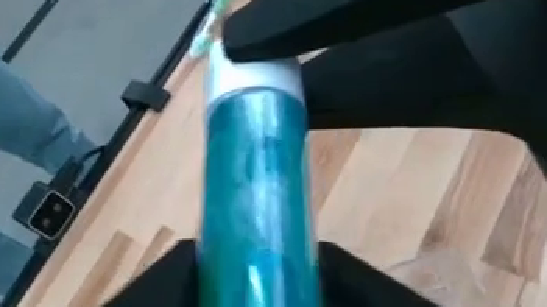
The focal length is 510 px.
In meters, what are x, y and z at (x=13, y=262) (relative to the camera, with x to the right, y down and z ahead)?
(-0.526, 0.220, 0.955)

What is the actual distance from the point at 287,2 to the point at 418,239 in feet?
1.16

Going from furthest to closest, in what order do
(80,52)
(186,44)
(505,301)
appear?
(80,52) > (186,44) > (505,301)

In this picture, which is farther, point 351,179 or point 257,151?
point 351,179

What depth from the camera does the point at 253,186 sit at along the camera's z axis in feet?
0.29

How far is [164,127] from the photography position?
0.54 meters

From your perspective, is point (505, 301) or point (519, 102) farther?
point (505, 301)

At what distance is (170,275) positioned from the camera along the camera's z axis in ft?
0.28

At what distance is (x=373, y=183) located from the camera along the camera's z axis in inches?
18.07

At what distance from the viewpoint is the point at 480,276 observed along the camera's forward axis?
40.4 centimetres

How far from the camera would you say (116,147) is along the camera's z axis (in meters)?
0.55

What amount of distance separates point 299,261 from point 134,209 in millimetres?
446

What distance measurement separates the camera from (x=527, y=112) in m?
0.12

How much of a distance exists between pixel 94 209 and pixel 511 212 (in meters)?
0.39

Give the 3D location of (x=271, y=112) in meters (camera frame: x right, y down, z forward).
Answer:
(-0.001, -0.008, 0.099)

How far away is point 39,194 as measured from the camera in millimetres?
474

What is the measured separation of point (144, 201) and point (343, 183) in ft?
0.65

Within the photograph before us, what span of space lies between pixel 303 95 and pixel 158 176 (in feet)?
1.40

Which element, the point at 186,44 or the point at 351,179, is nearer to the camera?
the point at 351,179

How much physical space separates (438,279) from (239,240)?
1.193ft

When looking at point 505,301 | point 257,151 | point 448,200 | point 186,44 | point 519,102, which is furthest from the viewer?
point 186,44

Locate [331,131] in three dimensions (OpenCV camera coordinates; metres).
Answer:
(0.053, -0.020, 0.492)

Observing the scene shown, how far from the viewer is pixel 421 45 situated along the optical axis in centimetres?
13.0
